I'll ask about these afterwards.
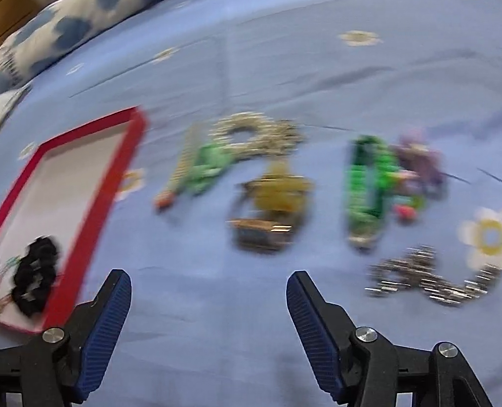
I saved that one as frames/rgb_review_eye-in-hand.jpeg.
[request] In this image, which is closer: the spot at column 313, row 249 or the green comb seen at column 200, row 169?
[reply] spot at column 313, row 249
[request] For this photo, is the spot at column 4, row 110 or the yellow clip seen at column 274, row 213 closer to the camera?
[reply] yellow clip seen at column 274, row 213
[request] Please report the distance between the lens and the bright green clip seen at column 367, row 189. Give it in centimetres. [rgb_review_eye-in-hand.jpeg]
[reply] 20.0
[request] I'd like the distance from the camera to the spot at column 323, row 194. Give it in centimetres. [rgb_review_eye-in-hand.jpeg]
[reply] 21.9
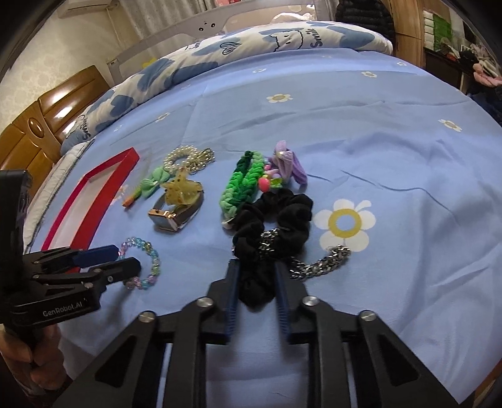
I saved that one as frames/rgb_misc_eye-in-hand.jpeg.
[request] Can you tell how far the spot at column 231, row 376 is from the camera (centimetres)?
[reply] 8.0
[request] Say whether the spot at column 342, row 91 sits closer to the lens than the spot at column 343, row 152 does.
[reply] No
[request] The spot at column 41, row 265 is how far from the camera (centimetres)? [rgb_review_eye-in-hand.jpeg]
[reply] 23.2
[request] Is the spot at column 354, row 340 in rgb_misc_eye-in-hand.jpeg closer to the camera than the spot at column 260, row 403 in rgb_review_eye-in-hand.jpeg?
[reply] Yes
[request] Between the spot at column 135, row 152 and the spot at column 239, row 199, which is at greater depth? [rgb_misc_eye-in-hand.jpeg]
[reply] spot at column 135, row 152
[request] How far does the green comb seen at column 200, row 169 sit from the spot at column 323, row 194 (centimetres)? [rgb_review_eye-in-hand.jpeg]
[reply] 10.8
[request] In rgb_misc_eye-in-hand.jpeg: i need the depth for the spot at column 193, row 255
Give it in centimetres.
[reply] 15.3
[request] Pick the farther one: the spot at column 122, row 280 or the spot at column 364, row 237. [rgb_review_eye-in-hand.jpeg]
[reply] spot at column 364, row 237
